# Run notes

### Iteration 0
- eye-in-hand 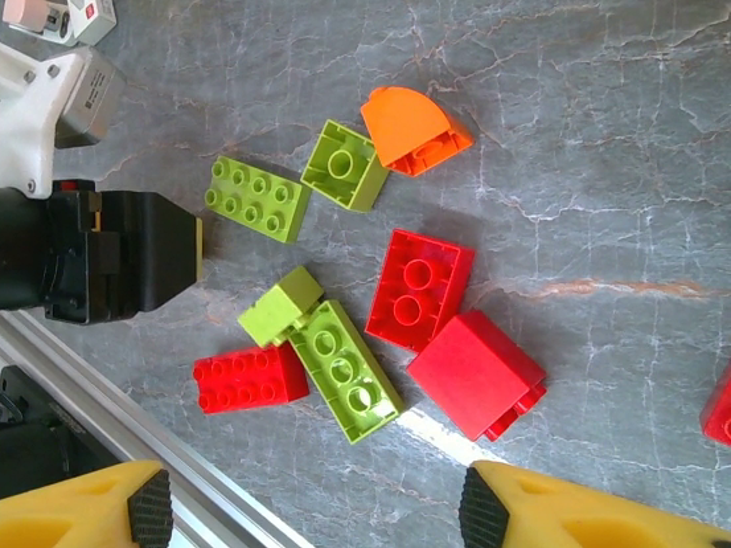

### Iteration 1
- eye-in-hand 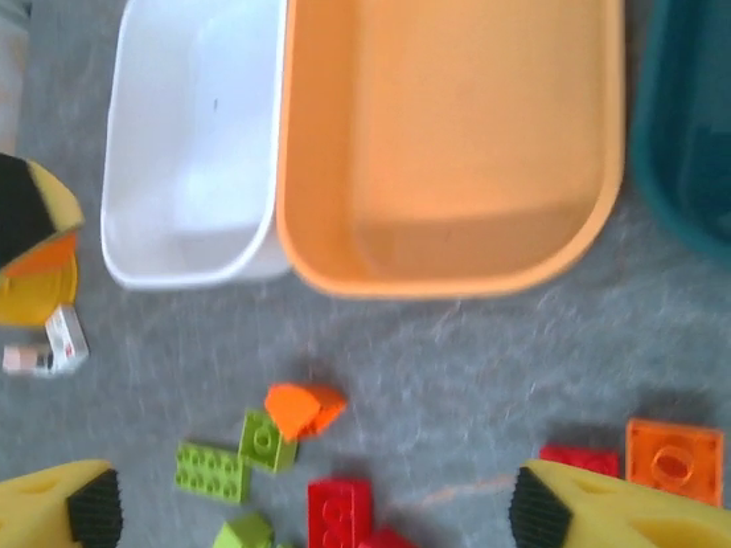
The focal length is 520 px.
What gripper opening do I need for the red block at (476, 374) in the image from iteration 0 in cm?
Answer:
4.4 cm
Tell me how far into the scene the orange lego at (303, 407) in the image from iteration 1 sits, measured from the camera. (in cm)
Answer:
29.9 cm
